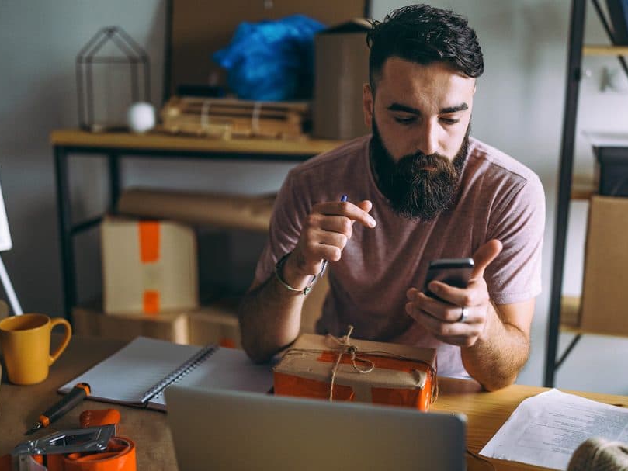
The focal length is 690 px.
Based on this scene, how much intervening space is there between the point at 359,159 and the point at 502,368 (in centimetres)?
47

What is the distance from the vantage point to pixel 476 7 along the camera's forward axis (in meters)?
2.10

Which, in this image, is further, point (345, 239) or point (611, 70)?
point (611, 70)

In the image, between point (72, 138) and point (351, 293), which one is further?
point (72, 138)

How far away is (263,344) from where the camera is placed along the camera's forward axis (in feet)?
3.82

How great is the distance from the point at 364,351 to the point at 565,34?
1520mm

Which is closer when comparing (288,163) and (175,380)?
(175,380)

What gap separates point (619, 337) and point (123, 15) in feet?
6.49

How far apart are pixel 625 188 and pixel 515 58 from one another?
0.56 metres

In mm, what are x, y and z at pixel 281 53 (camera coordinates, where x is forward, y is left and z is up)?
(2080, 99, 551)

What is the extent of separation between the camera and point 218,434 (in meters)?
0.70

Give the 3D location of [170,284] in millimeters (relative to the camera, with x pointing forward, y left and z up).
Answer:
(2229, 465, -159)

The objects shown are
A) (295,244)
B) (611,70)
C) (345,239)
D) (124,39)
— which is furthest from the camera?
(124,39)

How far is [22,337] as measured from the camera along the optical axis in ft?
3.51

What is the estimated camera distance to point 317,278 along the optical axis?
3.81 ft

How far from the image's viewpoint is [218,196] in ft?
7.35

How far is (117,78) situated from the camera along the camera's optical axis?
249 centimetres

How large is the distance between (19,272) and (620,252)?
224 cm

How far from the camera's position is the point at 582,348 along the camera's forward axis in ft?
7.44

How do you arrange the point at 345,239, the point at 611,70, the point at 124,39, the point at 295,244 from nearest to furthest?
the point at 345,239
the point at 295,244
the point at 611,70
the point at 124,39

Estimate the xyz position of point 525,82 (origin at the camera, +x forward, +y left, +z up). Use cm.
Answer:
(211, -66, 47)

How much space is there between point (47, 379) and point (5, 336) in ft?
0.32

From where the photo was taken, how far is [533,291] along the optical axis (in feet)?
3.84
